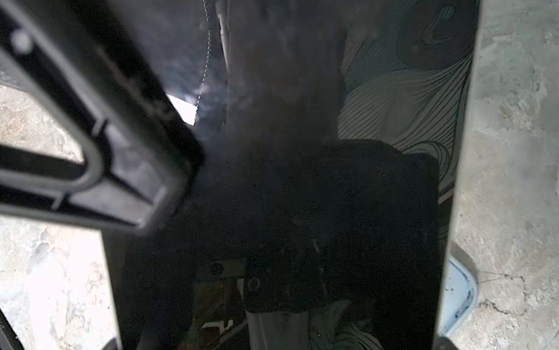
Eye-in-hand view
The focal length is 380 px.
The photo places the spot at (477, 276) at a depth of 0.214 meters.
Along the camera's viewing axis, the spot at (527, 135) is 0.211 meters out.
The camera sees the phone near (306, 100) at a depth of 0.067 meters.
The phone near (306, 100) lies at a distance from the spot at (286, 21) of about 0.013 meters.
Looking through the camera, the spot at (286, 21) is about 0.062 meters away.
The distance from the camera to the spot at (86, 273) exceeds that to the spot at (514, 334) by 0.076 meters.
